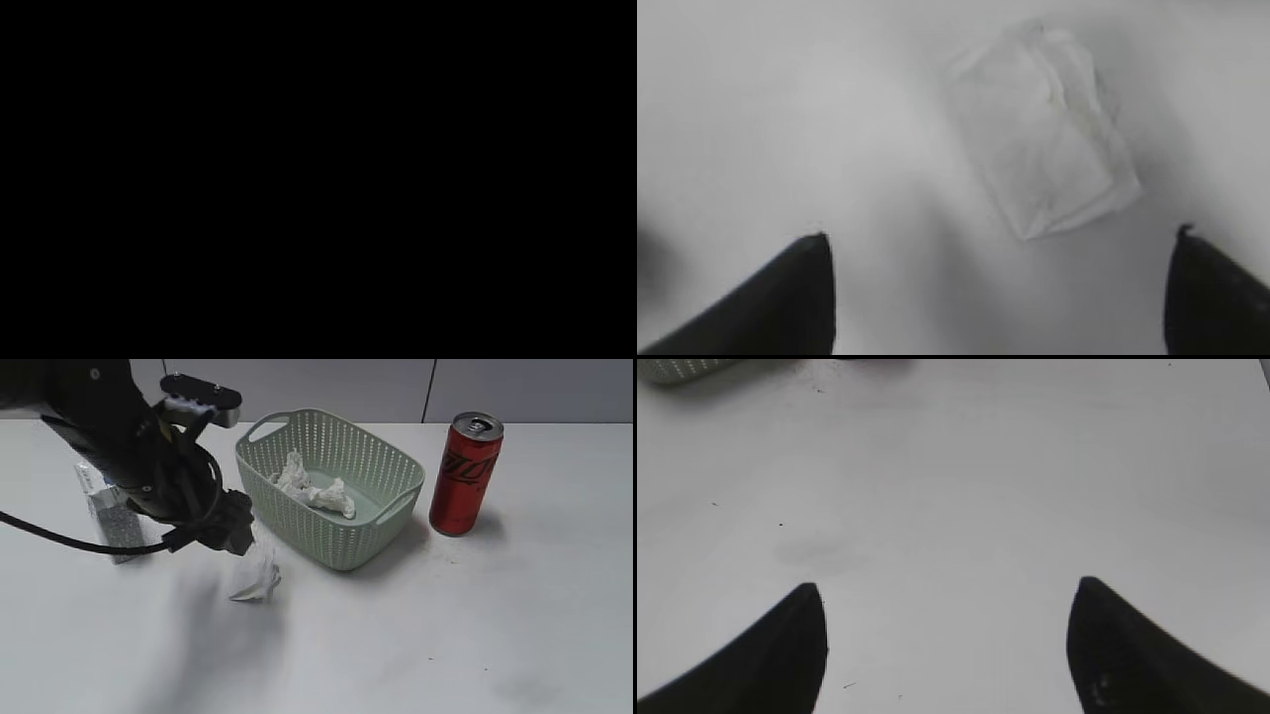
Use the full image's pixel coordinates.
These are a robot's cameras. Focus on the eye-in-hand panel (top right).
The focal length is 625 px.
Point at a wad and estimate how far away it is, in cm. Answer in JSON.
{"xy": [1043, 142], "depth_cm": 19.5}
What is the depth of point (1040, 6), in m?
0.215
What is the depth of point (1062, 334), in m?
0.208
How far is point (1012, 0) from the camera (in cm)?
21.5
